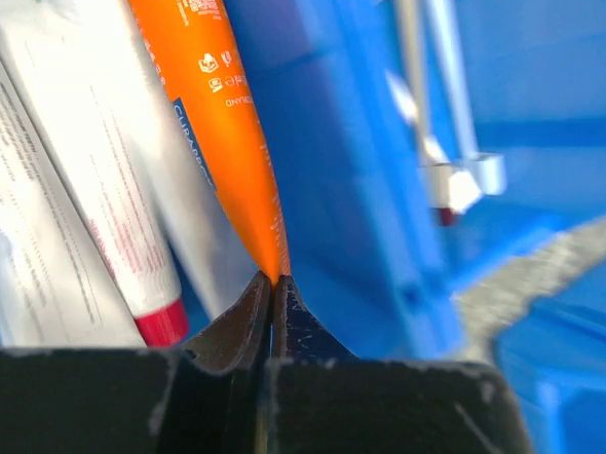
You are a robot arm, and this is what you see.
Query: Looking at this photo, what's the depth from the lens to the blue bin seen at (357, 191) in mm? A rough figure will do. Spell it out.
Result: one hundred twenty-four millimetres
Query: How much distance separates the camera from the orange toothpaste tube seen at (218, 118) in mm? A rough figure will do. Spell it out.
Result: one hundred twenty-four millimetres
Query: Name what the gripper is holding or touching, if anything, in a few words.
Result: The end of an orange tube
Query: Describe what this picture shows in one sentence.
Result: A close-up view of a dark gripper at an orange tube with printed text, above a blue container holding white packages, one with a red end, with more blue compartments and blurry slender items to the right.
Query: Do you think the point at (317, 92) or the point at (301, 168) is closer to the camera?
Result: the point at (317, 92)
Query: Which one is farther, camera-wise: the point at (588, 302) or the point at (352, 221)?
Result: the point at (588, 302)
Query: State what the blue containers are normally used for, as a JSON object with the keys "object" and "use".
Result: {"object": "blue containers", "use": "storing and organizing items"}
